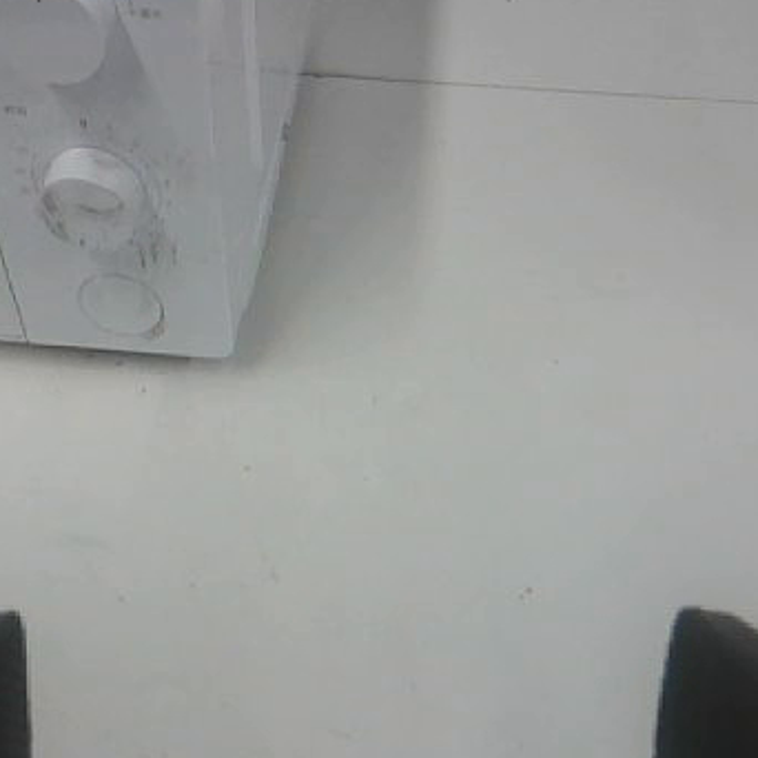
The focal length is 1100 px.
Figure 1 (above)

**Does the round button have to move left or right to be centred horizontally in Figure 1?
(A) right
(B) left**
(A) right

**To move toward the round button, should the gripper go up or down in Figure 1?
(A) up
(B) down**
(A) up

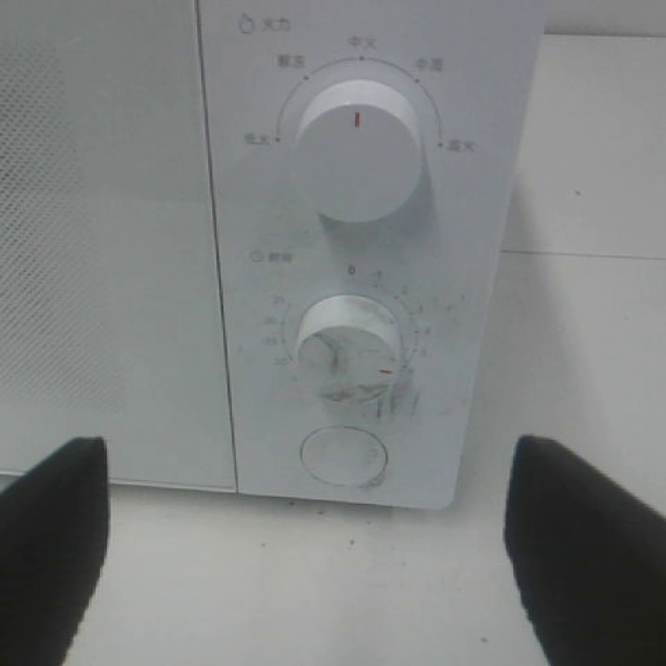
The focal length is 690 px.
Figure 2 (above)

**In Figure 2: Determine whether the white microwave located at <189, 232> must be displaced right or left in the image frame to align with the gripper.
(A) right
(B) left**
(A) right

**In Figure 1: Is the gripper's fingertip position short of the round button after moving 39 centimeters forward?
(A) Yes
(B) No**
(B) No

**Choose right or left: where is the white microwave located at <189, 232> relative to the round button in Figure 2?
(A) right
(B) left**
(B) left

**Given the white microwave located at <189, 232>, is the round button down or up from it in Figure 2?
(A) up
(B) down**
(B) down

